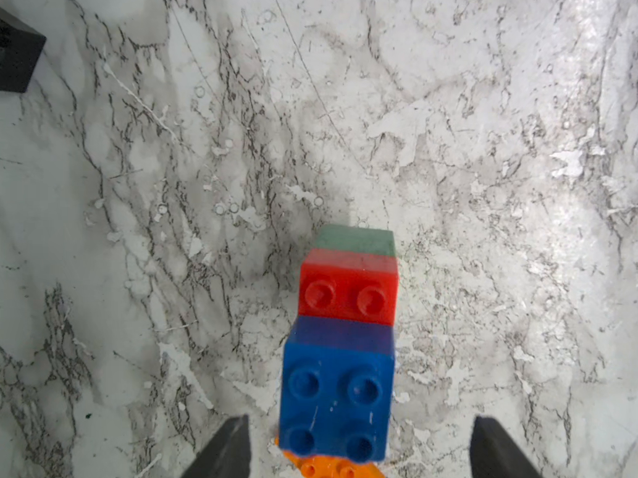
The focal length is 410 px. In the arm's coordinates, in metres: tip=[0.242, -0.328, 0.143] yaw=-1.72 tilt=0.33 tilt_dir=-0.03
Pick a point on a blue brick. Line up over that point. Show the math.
Blue brick: at (337, 359)
Spot straight below the gripper: (356, 386)
Gap right in the image ≈ -0.006 m
Gap up in the image ≈ 0.006 m
Image right, in the arm's axes = (cos(yaw), sin(yaw)) = (cos(-1.72), sin(-1.72)) = (-0.149, -0.989)
Image up, in the arm's axes = (-sin(yaw), cos(yaw)) = (0.989, -0.149)
Move = gap right × image right + gap up × image up = -0.006 × (-0.149, -0.989) + 0.006 × (0.989, -0.149) = (0.007, 0.005) m
Target = tip + move = (0.242, -0.328) + (0.007, 0.005) = (0.249, -0.323) m
Distance to move = √(0.007² + 0.005²) = 0.009 m
Lined up before moving (within 0.02 m)? 0.009 < 0.02, so yes
